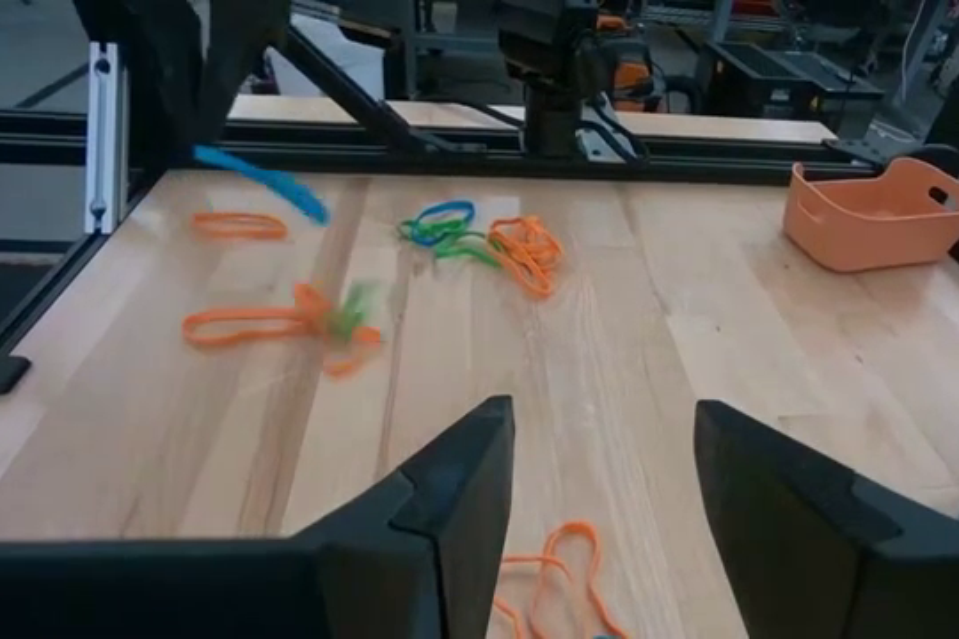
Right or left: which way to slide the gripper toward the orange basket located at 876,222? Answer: right
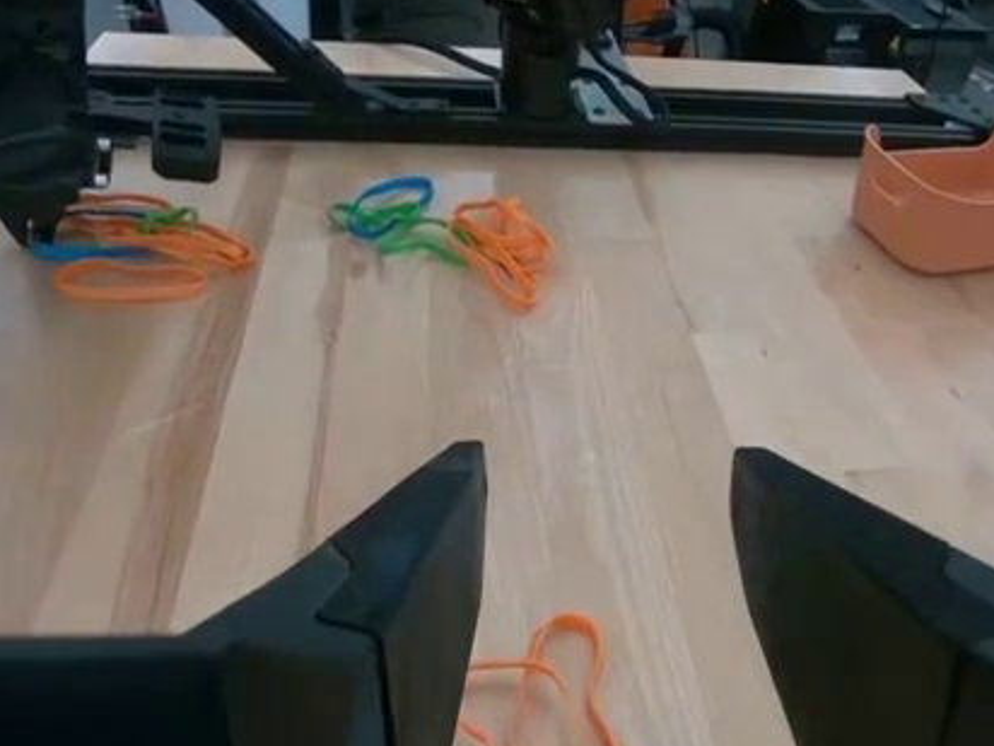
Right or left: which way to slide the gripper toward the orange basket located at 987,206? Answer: right
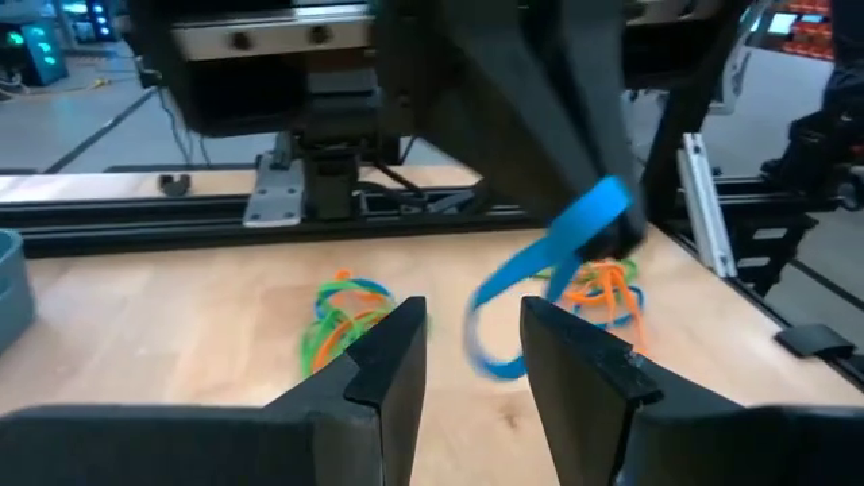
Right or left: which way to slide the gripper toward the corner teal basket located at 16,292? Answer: left
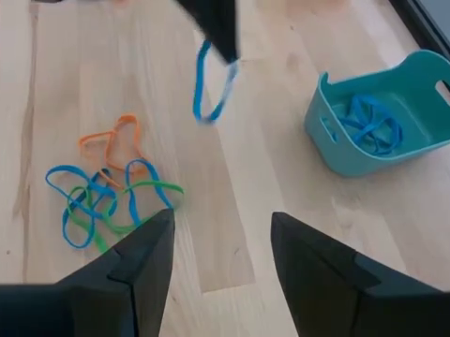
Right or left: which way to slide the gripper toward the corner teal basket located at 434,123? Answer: right
